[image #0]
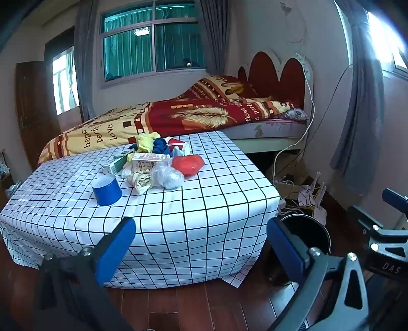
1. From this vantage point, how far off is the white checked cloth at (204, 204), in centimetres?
32.4 centimeters.
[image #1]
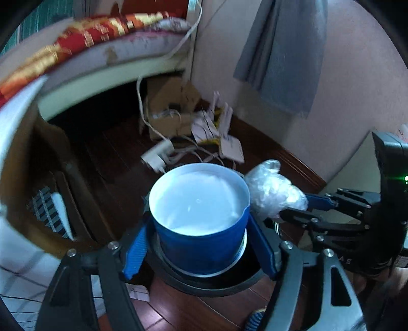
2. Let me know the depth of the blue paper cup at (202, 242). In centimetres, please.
7.9 centimeters.
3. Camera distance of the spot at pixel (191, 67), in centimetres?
76.5 centimeters.
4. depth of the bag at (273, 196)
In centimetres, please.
15.4 centimeters.
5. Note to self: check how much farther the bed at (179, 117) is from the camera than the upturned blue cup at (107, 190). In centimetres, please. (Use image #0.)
44.7 centimeters.
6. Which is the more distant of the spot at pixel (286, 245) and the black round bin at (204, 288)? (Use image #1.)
The black round bin at (204, 288).
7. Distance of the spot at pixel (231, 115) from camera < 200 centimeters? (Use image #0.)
Yep.
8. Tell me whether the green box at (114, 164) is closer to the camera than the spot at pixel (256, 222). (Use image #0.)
Nope.
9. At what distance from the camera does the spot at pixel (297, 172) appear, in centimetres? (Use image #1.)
66.0 centimeters.
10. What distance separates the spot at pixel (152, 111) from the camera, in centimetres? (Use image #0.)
92.5 centimeters.
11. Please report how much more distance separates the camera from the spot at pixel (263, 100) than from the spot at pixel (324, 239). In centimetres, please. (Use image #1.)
35.0 centimeters.
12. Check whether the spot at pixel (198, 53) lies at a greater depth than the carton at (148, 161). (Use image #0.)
Yep.
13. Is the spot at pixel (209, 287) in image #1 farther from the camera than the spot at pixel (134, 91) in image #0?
Nope.
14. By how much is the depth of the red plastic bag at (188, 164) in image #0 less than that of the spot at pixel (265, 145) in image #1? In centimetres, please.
31.7 centimeters.
